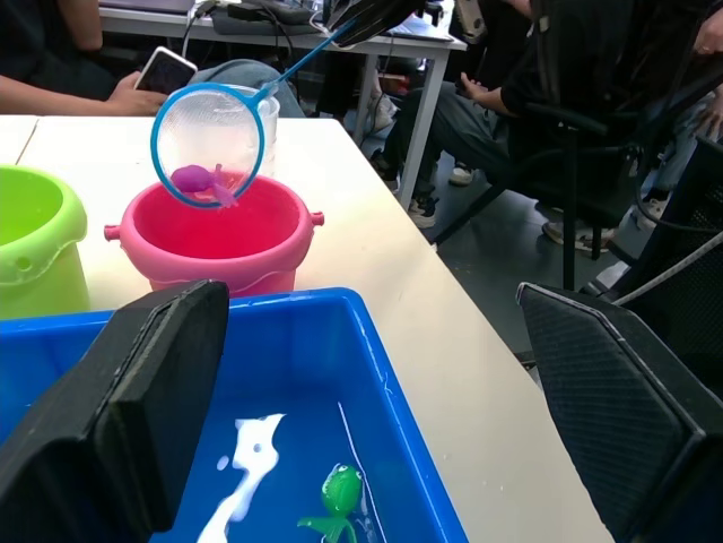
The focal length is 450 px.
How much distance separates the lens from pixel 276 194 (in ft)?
0.951

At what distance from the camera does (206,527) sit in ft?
0.666

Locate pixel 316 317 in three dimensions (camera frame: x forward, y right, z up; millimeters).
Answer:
(236, -22, -24)

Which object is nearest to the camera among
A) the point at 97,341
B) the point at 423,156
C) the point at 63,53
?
the point at 97,341

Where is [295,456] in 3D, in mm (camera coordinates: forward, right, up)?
(234, -33, -97)

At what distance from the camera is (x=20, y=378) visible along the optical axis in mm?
209

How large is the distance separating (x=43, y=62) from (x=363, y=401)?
106.2cm

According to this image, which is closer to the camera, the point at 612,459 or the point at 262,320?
the point at 612,459

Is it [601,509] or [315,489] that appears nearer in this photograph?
[601,509]

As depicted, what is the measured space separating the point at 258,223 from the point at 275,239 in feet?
0.052

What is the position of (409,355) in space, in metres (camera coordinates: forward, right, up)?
(0.327, 0.037, -0.061)

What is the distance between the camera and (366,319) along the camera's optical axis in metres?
0.229

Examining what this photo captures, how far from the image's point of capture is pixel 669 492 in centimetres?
6.0

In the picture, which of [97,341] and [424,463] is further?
[424,463]

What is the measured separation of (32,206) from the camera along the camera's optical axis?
0.937 ft

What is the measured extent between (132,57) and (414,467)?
43.13 inches

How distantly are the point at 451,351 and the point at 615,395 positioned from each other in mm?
274

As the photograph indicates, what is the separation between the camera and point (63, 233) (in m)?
0.243

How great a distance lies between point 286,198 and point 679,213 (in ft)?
1.448

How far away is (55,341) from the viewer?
20.4cm

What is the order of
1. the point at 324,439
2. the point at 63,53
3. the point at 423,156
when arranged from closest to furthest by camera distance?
1. the point at 324,439
2. the point at 63,53
3. the point at 423,156

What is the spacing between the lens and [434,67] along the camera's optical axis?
115.4cm

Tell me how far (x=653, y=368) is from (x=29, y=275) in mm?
270
